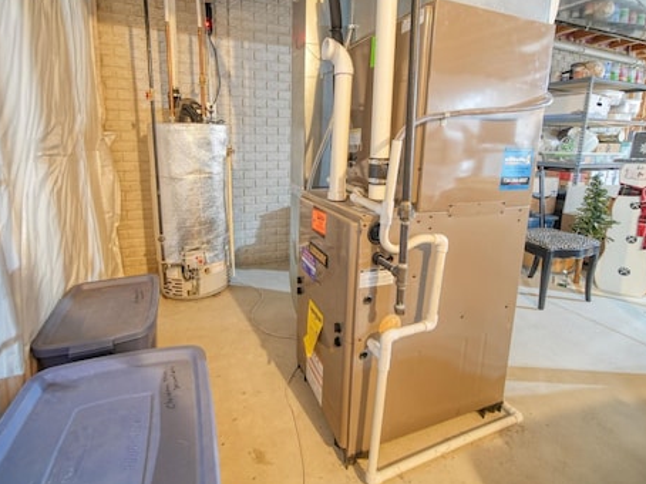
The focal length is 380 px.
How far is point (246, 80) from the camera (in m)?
2.85
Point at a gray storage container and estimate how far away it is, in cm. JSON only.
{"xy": [100, 321], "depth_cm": 151.6}
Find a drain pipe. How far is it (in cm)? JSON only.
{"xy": [150, 84], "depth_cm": 249.7}
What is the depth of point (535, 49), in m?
1.42
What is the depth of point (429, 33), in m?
1.30
